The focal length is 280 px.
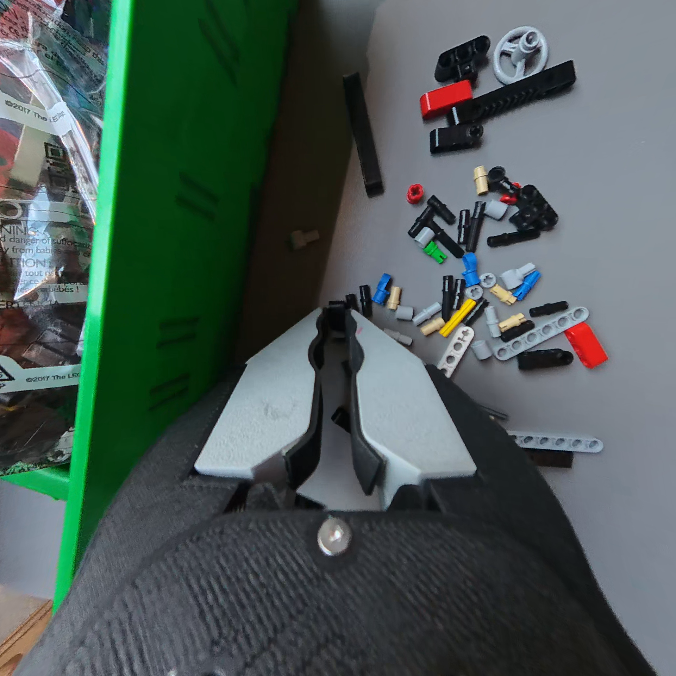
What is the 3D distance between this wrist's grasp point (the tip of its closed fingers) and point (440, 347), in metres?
0.060

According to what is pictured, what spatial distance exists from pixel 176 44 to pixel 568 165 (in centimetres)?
16.5

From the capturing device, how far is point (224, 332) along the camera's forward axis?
0.148 metres

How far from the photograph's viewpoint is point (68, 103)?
9.8cm

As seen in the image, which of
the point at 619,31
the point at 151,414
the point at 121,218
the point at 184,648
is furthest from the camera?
the point at 619,31

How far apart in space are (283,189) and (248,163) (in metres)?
0.028

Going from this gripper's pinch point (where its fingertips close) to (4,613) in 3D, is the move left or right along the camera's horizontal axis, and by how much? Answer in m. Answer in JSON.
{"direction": "left", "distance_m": 0.616}

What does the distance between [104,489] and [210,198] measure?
3.83 inches

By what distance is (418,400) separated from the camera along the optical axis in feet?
0.268

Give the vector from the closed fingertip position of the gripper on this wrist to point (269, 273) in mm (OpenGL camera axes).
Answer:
(-39, 22, -9)

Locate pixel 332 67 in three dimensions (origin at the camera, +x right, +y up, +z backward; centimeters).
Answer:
(-0.3, 13.7, -14.3)

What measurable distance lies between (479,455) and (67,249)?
0.154 m

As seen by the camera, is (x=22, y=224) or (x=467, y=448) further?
(x=22, y=224)

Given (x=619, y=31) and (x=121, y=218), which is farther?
(x=619, y=31)

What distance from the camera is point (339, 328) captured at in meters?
0.155

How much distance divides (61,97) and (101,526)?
0.138m

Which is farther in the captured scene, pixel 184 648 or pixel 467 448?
pixel 467 448

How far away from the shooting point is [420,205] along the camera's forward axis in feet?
0.482

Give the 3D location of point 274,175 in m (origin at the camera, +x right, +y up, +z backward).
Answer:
(-0.034, 0.088, -0.154)

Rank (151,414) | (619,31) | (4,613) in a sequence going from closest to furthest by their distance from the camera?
(151,414), (619,31), (4,613)

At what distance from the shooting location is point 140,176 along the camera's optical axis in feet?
0.220

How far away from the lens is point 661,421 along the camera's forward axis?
0.482ft

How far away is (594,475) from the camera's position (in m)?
0.155

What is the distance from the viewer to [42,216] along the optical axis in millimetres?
102

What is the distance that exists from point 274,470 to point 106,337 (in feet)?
0.169

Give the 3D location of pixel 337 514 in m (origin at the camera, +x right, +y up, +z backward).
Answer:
(0.000, -0.033, -0.053)

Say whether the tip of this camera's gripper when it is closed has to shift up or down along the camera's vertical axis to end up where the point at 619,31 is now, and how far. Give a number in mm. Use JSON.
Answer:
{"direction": "up", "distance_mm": 122}
